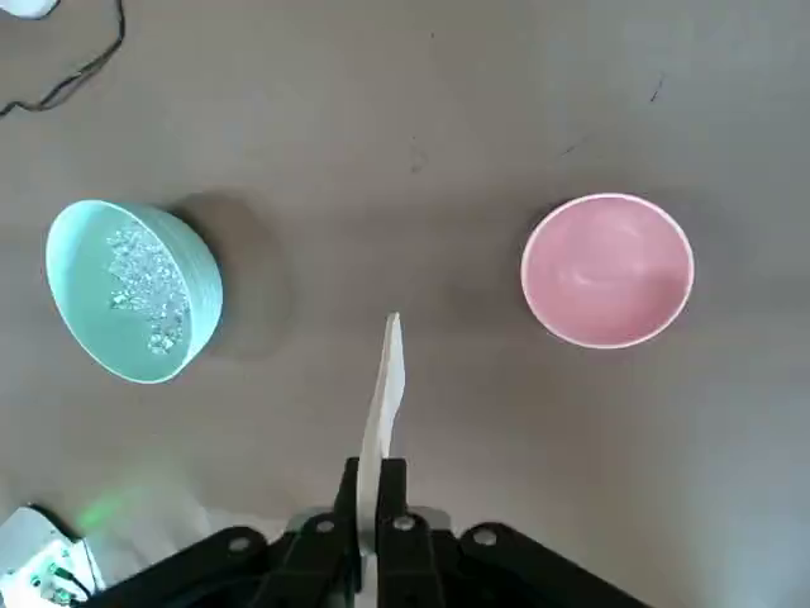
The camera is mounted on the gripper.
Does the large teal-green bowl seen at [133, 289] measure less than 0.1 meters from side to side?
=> No.
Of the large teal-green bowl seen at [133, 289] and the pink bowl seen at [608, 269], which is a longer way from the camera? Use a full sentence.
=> Of the large teal-green bowl seen at [133, 289] and the pink bowl seen at [608, 269], the one sitting further away is the large teal-green bowl.
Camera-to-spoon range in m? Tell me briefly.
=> Measured from the camera, the spoon is 0.189 meters away.
